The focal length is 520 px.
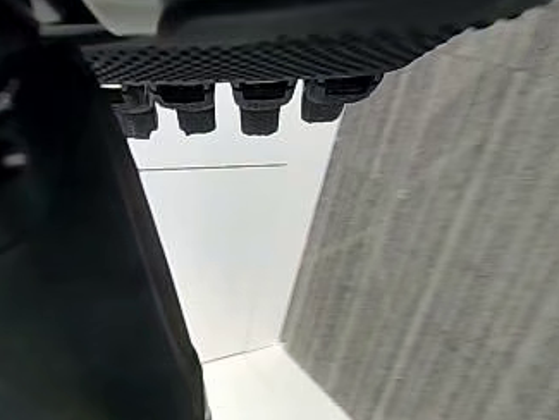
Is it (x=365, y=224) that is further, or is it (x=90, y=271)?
(x=365, y=224)

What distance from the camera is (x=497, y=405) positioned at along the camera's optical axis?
75.7cm

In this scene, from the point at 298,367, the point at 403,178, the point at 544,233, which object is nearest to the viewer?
the point at 544,233

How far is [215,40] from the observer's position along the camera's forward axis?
0.220 ft

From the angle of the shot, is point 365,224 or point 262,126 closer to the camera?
point 262,126

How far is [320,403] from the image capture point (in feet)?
3.245

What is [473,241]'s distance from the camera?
2.549 ft

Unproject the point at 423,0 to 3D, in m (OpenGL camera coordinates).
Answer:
(0.015, 0.022, -0.059)

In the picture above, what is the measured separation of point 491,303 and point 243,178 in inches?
16.30

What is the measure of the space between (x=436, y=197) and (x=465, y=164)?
0.066 metres

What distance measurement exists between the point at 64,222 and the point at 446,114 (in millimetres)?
806

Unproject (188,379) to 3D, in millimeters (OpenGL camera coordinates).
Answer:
(-12, -23, -68)

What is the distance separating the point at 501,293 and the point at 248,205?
1.336ft

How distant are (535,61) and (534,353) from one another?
0.377 metres

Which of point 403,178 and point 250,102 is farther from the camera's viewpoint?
point 403,178

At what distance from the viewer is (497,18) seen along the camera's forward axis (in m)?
0.066

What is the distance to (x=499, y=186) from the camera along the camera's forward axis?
29.27 inches

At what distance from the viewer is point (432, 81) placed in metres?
0.815

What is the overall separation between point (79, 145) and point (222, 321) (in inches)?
37.57

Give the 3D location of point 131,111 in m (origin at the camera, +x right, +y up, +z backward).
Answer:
(-0.035, 0.023, -0.121)

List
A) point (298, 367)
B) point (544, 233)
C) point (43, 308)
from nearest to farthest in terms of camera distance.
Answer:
point (43, 308), point (544, 233), point (298, 367)

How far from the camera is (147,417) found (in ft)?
0.195

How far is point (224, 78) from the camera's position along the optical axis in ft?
0.291
